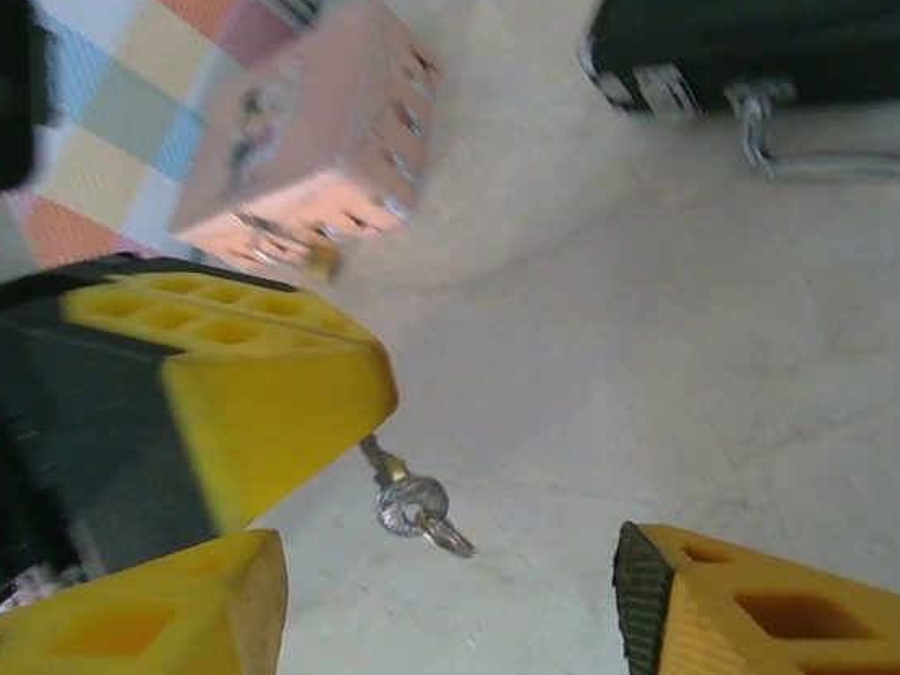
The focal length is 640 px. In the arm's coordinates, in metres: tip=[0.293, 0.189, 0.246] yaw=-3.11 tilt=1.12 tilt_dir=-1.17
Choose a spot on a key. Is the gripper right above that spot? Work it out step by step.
Key: at (412, 504)
Spot straight below the gripper: (801, 647)
Error right in the image ≈ -0.027 m
Error up in the image ≈ 0.018 m
Image right, in the arm's axes = (cos(yaw), sin(yaw)) = (cos(-3.11), sin(-3.11)) = (-1.000, -0.032)
Image up, in the arm's axes = (-sin(yaw), cos(yaw)) = (0.032, -1.000)
Move = error right × image right + error up × image up = -0.027 × (-1.000, -0.032) + 0.018 × (0.032, -1.000) = (0.028, -0.017) m
Target = tip + move = (0.293, 0.189) + (0.028, -0.017) = (0.321, 0.172) m
Length of the move = √(0.028² + (-0.017)²) = 0.033 m
Lined up (within 0.02 m)? 0.033 ≥ 0.02, so no
